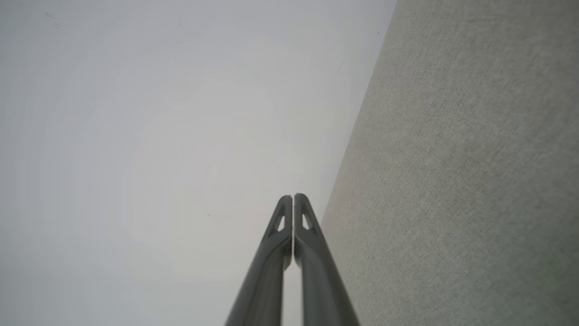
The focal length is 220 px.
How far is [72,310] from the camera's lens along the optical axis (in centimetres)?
69.6

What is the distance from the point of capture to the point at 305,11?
0.464 meters

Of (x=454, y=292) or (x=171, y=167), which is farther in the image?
(x=171, y=167)

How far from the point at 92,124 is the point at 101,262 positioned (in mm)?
433

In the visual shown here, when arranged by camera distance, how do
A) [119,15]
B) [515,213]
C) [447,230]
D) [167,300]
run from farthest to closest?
[167,300], [119,15], [447,230], [515,213]

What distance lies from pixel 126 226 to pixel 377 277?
677 millimetres

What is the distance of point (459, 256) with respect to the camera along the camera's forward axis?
0.147 metres

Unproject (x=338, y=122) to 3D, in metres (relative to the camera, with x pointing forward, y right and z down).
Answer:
(0.555, 0.125, -0.096)

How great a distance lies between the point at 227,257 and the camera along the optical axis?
679mm

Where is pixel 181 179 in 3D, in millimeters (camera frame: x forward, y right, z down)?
(589, -285, 47)

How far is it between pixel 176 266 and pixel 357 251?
0.642 meters

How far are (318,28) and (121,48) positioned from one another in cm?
40.7

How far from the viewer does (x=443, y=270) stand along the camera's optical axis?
0.157 metres

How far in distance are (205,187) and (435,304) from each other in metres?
0.561

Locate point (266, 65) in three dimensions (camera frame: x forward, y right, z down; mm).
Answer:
(486, -49, -210)

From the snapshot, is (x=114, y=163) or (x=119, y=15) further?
(x=114, y=163)

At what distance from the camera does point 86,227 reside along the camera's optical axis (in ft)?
1.951

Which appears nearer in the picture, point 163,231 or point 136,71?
point 136,71

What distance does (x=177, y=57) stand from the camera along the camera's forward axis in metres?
0.459

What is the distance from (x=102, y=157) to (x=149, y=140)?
131mm

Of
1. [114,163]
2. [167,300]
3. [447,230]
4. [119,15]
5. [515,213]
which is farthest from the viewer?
[167,300]

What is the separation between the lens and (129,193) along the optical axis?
58.9cm

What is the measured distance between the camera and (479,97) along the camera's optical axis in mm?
145
